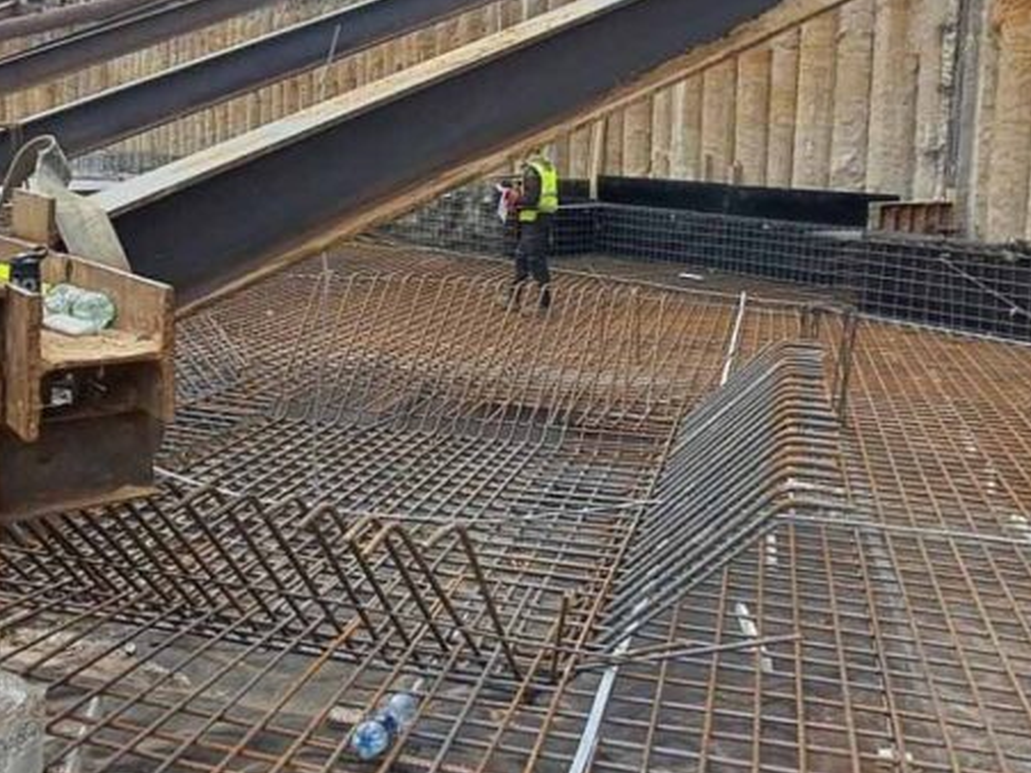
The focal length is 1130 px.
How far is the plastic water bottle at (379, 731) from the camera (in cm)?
334.2
